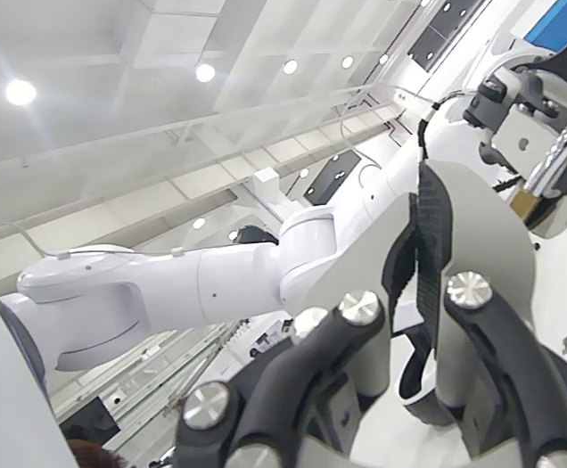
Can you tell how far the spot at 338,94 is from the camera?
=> 6047 millimeters
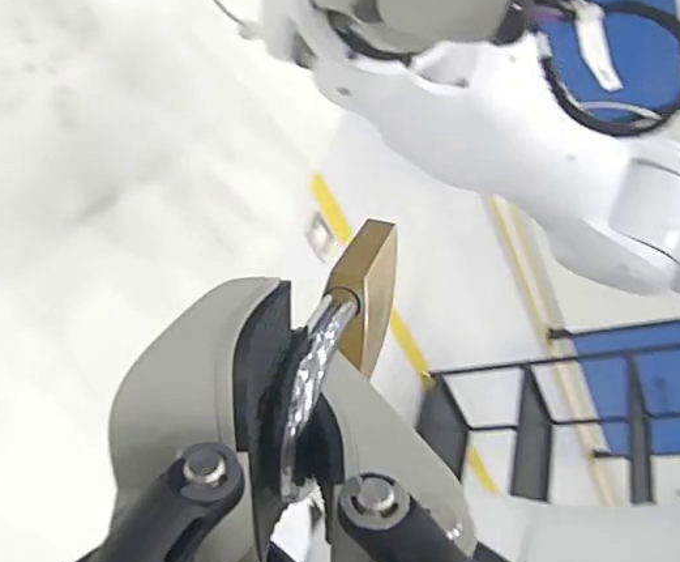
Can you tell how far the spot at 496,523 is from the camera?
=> 486 millimeters
